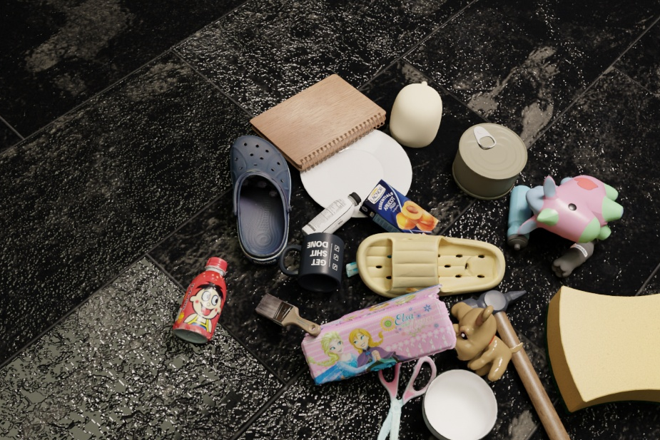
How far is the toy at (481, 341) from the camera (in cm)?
101.6
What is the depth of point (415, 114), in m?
1.210
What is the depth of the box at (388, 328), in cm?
102.8
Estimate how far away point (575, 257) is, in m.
1.160
